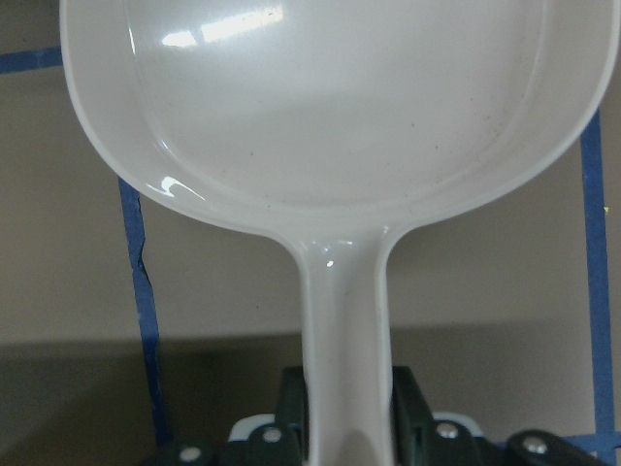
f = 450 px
What's the 3D distance point [212, 126] to point [373, 382]?
Answer:
approx. 147 mm
What's the 3D distance point [322, 301] to point [84, 349]?
Answer:
approx. 164 mm
What's the 3D distance point [489, 331] to point [197, 105]?
Answer:
approx. 190 mm
If I'm looking through this camera, how far away is point [212, 126]?
Answer:
approx. 228 mm
What's the camera's distance to point [197, 105]?
Answer:
approx. 227 mm
